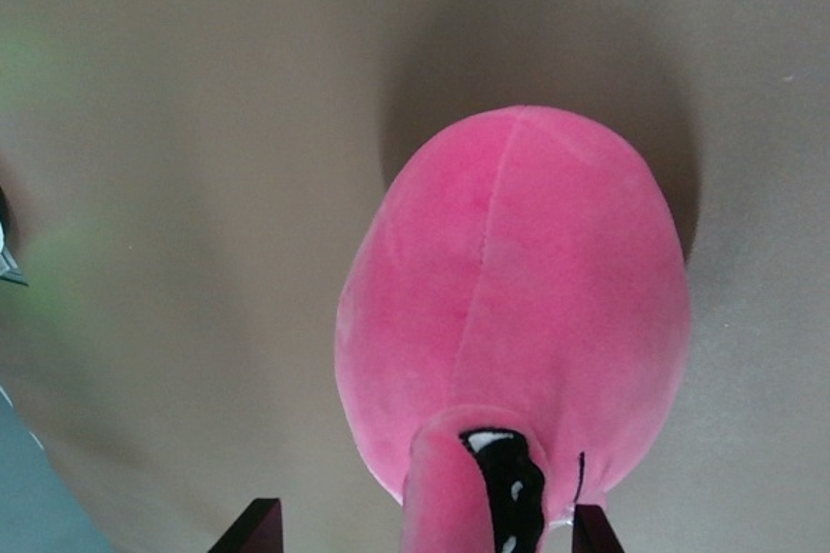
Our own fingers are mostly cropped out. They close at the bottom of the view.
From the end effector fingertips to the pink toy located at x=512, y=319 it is 71 millimetres.
